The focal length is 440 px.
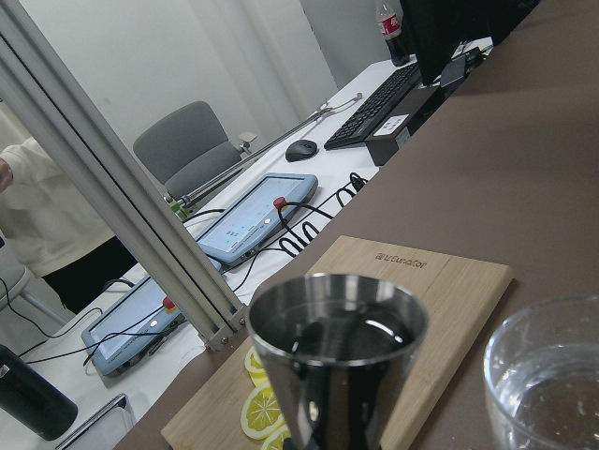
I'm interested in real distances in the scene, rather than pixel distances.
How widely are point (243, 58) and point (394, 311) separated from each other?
8.285 ft

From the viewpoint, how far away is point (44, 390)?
732 millimetres

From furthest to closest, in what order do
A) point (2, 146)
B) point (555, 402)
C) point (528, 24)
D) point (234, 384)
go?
1. point (2, 146)
2. point (528, 24)
3. point (234, 384)
4. point (555, 402)

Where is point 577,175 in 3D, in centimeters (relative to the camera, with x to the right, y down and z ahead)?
(32.4, -6.1, 50.8)

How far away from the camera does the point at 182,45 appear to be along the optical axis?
2439 millimetres

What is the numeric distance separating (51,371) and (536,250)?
0.974 metres

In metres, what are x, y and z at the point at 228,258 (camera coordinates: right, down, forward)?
(-0.149, 0.064, 0.913)

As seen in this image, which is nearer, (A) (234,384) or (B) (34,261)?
(A) (234,384)

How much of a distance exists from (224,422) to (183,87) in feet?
7.732

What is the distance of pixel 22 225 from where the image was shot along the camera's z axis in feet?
4.039

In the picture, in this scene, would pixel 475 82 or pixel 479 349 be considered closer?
pixel 479 349

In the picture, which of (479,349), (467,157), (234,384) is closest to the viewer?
(479,349)

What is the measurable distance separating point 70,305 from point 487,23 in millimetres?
1429

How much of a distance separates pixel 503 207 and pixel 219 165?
1810mm

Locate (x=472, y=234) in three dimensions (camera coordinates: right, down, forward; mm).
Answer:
(202, 9, 512)

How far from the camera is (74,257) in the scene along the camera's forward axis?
129.2cm

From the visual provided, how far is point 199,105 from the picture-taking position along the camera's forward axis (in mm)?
2183

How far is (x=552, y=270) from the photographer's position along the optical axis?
0.421m

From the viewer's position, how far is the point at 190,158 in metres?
2.215

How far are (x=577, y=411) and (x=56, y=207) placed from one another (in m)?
1.345

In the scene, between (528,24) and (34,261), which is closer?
(528,24)

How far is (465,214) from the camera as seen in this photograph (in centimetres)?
54.7

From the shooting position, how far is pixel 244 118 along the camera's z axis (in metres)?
2.757
